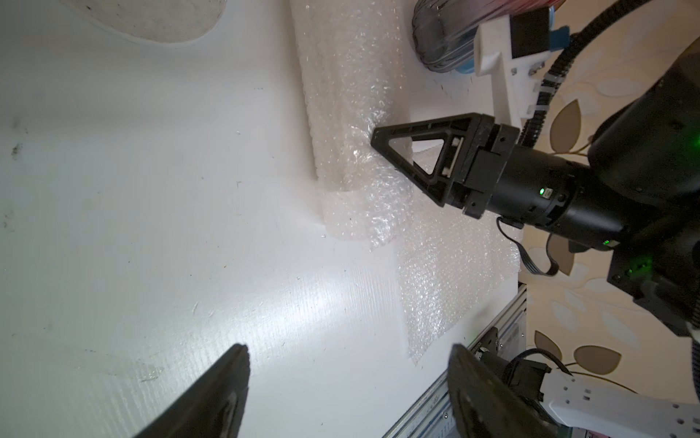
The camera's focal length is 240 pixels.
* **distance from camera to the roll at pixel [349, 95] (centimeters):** 22.0
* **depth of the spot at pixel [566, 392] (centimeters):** 38.3
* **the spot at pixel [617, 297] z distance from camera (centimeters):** 57.0
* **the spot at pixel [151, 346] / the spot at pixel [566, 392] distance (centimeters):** 56.0
